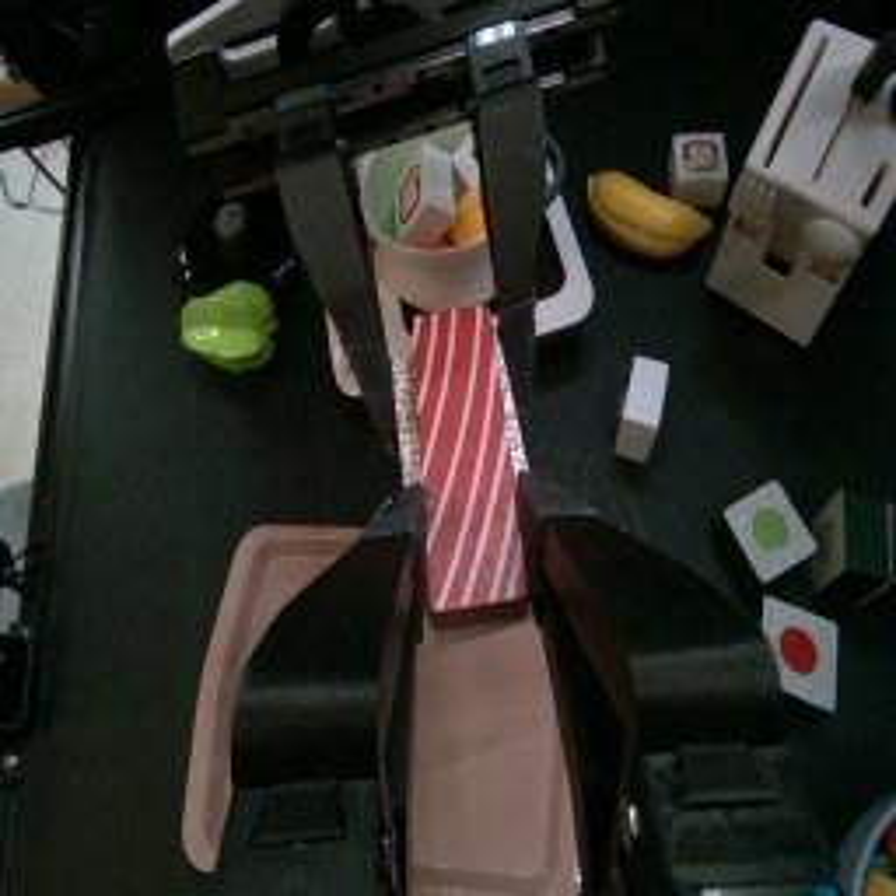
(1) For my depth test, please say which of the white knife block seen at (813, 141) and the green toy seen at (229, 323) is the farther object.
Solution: The green toy.
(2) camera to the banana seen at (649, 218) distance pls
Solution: Roughly 42.7cm.
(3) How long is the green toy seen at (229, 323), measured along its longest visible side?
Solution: Roughly 7.5cm.
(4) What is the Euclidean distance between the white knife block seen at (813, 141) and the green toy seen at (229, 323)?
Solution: Roughly 39.8cm.
